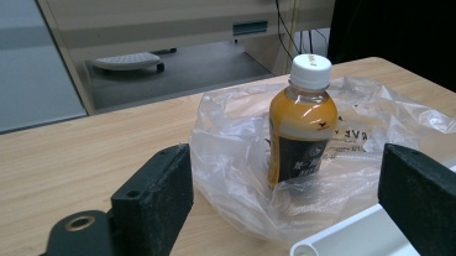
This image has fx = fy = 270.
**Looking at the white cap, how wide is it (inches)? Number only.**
1.1

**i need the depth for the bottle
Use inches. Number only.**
8.2

